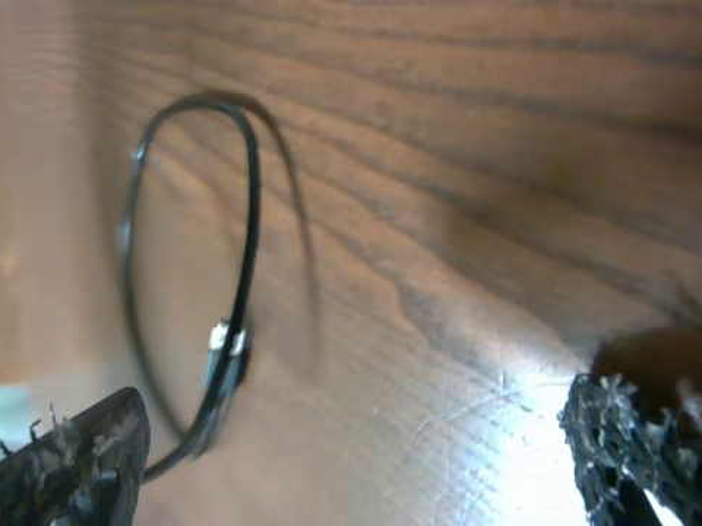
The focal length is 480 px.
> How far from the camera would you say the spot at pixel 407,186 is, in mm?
127 millimetres
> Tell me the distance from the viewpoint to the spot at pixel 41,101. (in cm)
44.1 centimetres
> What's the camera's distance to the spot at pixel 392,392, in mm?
138 millimetres
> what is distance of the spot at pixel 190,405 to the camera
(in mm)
249 millimetres
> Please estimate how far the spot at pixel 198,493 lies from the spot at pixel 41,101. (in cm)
39.6 centimetres
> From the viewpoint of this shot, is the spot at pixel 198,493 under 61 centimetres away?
Yep
